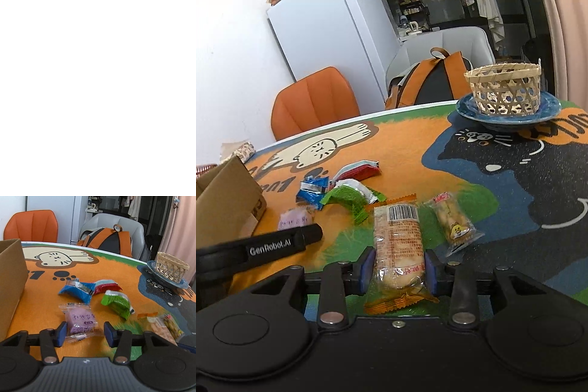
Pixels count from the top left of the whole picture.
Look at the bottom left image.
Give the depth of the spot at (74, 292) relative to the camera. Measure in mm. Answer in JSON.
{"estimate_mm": 202}

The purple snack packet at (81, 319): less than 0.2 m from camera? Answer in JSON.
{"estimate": true}

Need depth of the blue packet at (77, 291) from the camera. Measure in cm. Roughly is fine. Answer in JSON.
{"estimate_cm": 20}

